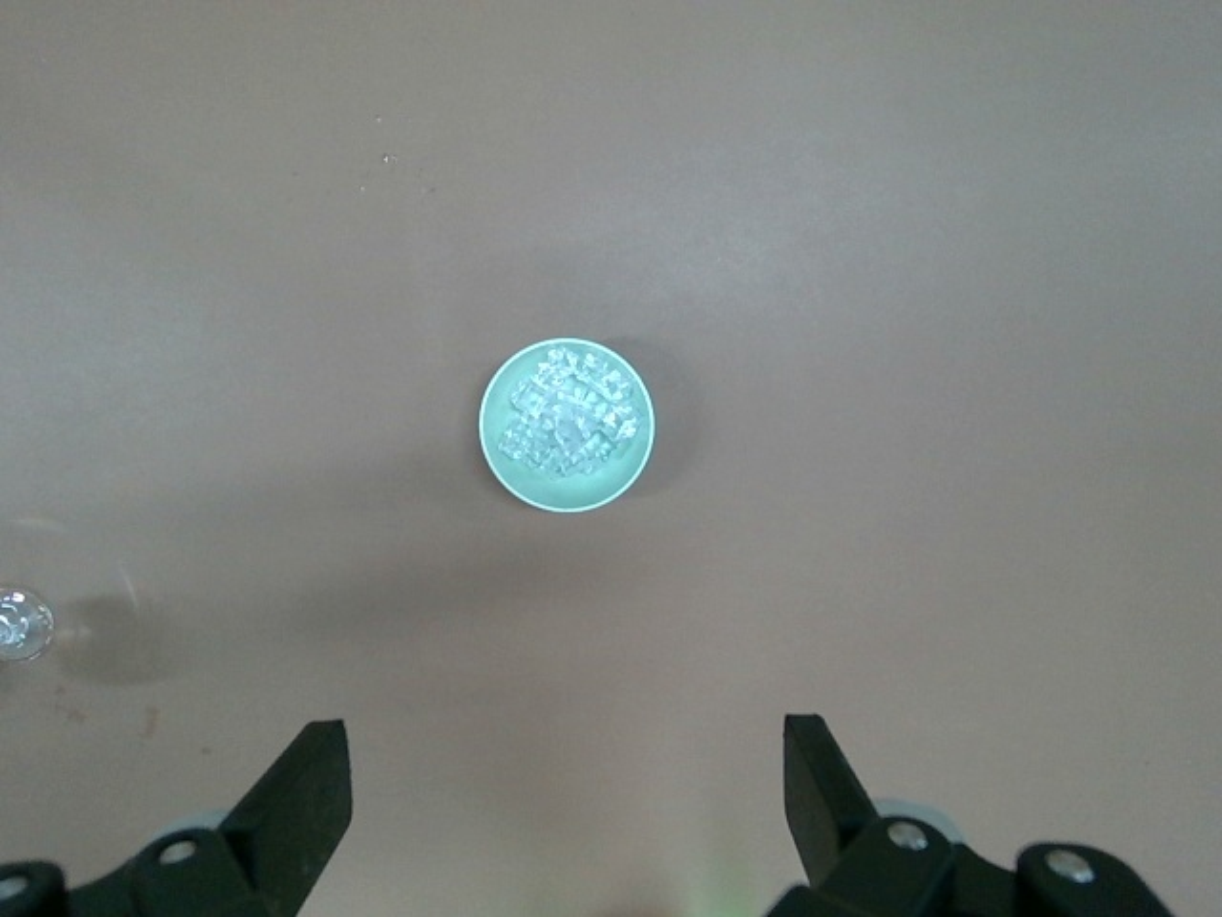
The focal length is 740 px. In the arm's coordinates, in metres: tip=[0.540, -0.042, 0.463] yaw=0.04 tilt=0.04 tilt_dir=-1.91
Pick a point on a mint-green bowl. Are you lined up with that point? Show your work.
Mint-green bowl: pixel (583, 491)
Spot straight below the gripper: (604, 453)
Offset right in the picture ~ -0.017 m
Offset up in the picture ~ -0.030 m
Picture right, in the arm's axes = (cos(yaw), sin(yaw)) = (cos(0.04), sin(0.04)) = (0.999, 0.040)
Picture up, in the arm's axes = (-sin(yaw), cos(yaw)) = (-0.040, 0.999)
Move = offset right * picture right + offset up * picture up = -0.017 * (0.999, 0.040) + (-0.030) * (-0.040, 0.999) = (-0.016, -0.031) m
Target = tip + move = (0.540, -0.042) + (-0.016, -0.031) = (0.524, -0.073) m
Distance to move = sqrt((-0.016)**2 + (-0.031)**2) = 0.035 m
Lined up (within 0.02 m)? 0.035 >= 0.02, so no
